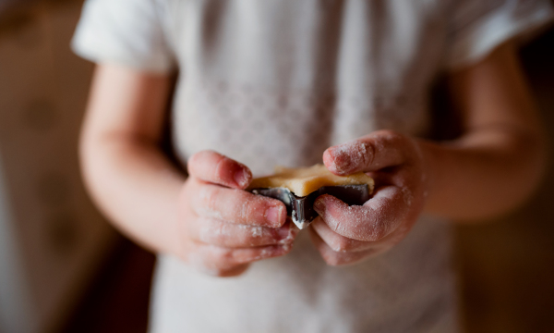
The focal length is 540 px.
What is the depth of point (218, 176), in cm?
26.5
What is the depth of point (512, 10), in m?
0.347
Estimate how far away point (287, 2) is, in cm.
33.2
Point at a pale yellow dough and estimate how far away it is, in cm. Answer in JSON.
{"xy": [308, 179], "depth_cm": 25.4}
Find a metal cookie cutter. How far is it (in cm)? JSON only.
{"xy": [307, 202], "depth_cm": 25.2}
